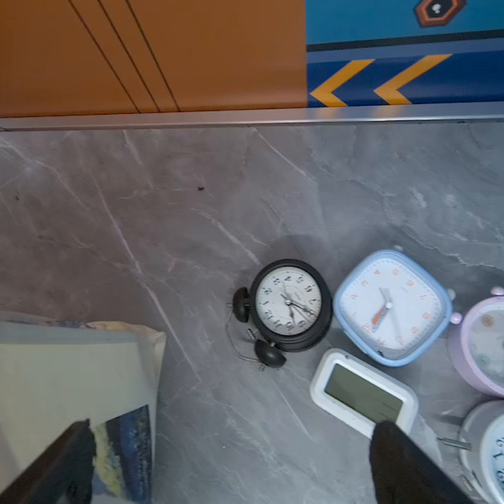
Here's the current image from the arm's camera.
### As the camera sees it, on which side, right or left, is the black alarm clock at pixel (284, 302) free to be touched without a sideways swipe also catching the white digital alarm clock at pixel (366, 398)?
left

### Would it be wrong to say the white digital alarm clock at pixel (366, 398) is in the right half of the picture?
no

